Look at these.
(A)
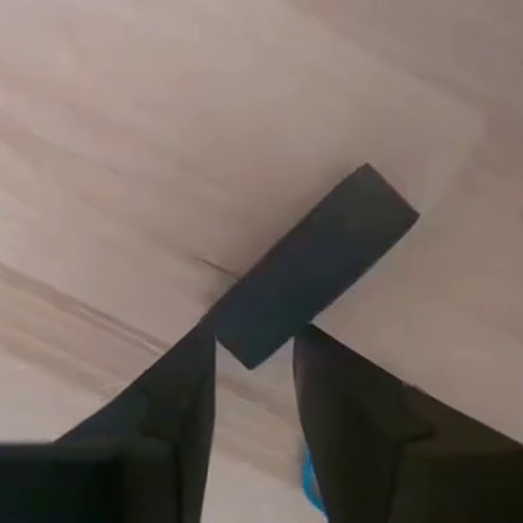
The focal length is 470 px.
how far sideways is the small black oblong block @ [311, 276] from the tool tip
Right: 1.3 centimeters

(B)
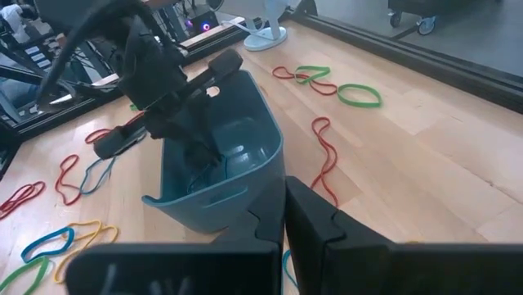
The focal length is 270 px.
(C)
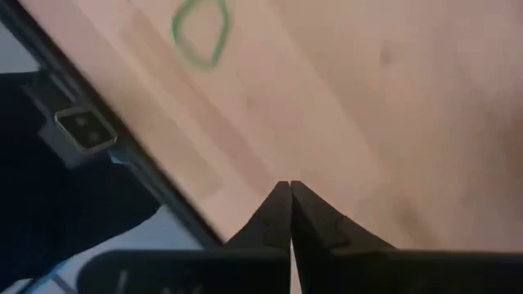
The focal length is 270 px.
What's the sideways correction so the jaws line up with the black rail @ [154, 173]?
Left: 12.5 centimeters

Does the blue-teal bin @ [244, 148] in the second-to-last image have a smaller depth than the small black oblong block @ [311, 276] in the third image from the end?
No

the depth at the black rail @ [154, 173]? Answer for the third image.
About 28.3 centimeters

